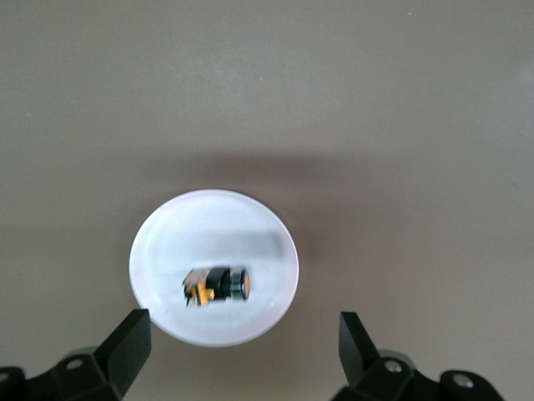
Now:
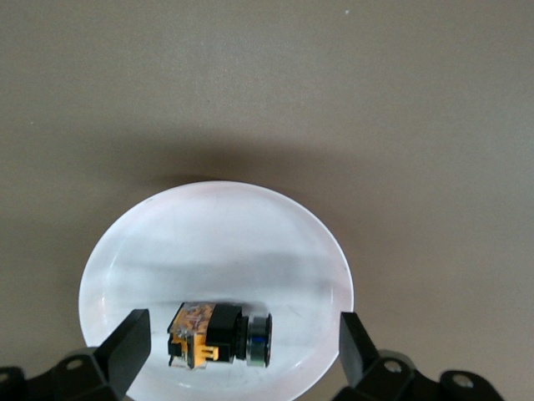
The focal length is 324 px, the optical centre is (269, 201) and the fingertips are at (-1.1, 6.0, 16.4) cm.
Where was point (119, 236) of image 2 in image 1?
[148, 231]
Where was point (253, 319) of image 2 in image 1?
[232, 274]
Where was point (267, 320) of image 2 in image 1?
[242, 272]
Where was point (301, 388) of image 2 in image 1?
[273, 317]
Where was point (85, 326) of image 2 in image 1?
[134, 289]
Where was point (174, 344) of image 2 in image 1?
[188, 293]
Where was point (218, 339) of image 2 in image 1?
[212, 286]
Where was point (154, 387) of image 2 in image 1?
[180, 322]
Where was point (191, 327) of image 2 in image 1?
[196, 280]
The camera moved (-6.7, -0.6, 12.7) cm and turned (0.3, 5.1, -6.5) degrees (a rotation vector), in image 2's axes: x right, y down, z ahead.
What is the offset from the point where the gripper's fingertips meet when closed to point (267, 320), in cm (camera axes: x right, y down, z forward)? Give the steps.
Same point in image 1: (242, 272)
Lens distortion: small
Without the rotation = (242, 272) rotated by (-0.3, -5.1, 6.5) degrees = (205, 269)
Parallax in x = 205 − 267 = -62 px
Pixels from centre = 205 − 269 = -64 px
Depth = (focal length × move right − pixels from centre × move ahead) / parallax = (324 × (-6.7) − (-64) × 12.7) / (-62) = (-2170.8 − (-812.8)) / (-62) = -1358 / (-62) = 21.9 cm
Right of the camera = (x − centre x) × depth / focal length = (267 − 269) × 21.9 / 324 = -0.1 cm
Down from the camera = (y − centre y) × depth / focal length = (320 − 201) × 21.9 / 324 = 8.0 cm
Offset = (right, down, depth) − fingertips = (-0.1, 8.0, 21.9) − (-1.1, 6.0, 16.4) = (1.0, 2.0, 5.5) cm
Between the fingers? no
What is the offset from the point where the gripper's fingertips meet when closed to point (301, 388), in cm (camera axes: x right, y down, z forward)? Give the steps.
Same point in image 1: (273, 317)
Lens distortion: small
Without the rotation = (273, 317) rotated by (-0.3, -5.1, 6.5) degrees = (231, 318)
Parallax in x = 231 − 301 = -70 px
Pixels from centre = 231 − 269 = -38 px
Depth = (focal length × move right − pixels from centre × move ahead) / parallax = (324 × (-6.7) − (-38) × 12.7) / (-70) = (-2170.8 − (-482.6)) / (-70) = -1688.2 / (-70) = 24.1 cm
Right of the camera = (x − centre x) × depth / focal length = (301 − 269) × 24.1 / 324 = 2.4 cm
Down from the camera = (y − centre y) × depth / focal length = (388 − 201) × 24.1 / 324 = 13.9 cm
Offset = (right, down, depth) − fingertips = (2.4, 13.9, 24.1) − (-1.1, 6.0, 16.4) = (3.5, 7.9, 7.7) cm
Between the fingers? no
